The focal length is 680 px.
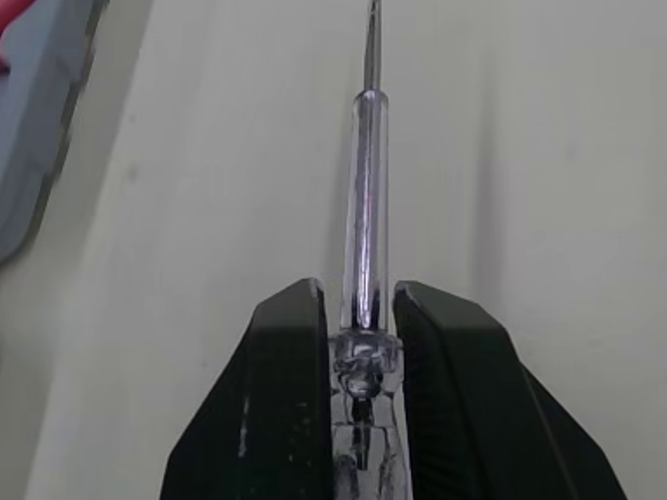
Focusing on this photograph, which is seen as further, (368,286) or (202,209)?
(202,209)

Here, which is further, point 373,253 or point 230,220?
point 230,220

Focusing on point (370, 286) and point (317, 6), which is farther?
point (317, 6)

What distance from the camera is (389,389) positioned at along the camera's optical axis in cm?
9.6

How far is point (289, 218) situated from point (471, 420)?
95mm

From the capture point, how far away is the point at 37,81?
0.150 m

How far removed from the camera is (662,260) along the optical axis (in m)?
0.141

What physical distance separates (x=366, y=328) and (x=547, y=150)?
0.260ft

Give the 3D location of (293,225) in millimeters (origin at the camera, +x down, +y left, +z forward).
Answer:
(-5, 9, 153)

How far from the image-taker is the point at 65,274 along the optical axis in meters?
0.156

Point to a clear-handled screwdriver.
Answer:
(368,140)

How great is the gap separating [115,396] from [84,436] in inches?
0.41

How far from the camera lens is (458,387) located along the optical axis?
2.70 inches

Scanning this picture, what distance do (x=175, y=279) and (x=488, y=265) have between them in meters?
0.069

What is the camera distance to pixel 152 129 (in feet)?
0.546

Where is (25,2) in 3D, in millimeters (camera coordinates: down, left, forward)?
(-60, 75, 160)

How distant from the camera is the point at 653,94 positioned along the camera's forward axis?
6.03 inches

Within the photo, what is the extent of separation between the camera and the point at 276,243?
6.00 inches
